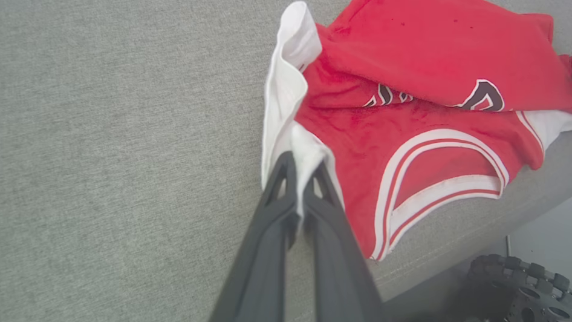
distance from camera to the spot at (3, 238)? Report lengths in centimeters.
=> I'd estimate 19 centimetres.
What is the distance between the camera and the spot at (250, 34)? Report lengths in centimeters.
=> 26 centimetres from the camera.
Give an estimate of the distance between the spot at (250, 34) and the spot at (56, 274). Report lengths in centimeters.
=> Roughly 22 centimetres.
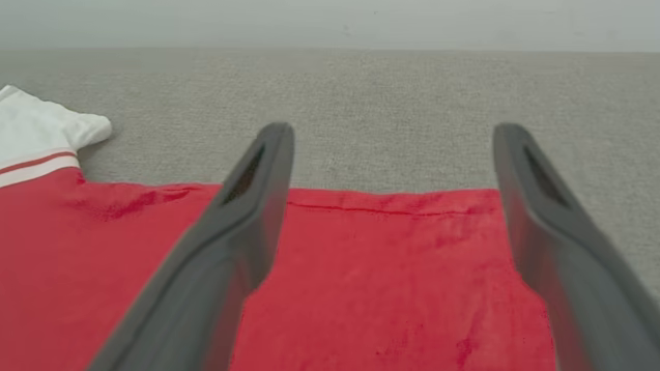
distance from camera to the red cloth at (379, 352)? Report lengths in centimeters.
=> I'd estimate 23 centimetres.
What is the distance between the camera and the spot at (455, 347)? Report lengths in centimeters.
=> 23 centimetres from the camera.
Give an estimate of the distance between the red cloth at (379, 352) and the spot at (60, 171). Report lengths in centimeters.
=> Roughly 23 centimetres.
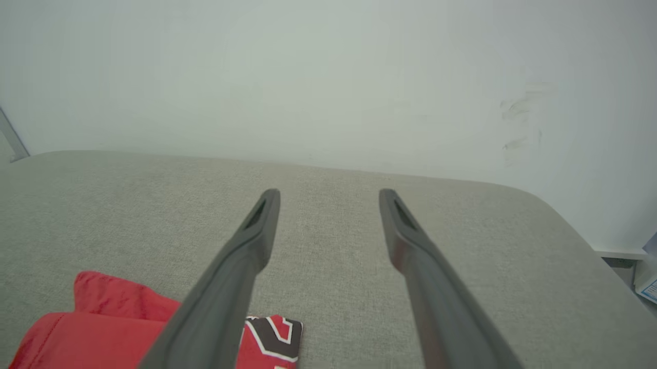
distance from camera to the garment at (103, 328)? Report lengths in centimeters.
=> I'd estimate 20 centimetres.
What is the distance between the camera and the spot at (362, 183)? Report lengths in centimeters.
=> 43 centimetres from the camera.
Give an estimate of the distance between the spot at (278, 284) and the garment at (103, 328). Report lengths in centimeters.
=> Roughly 15 centimetres.
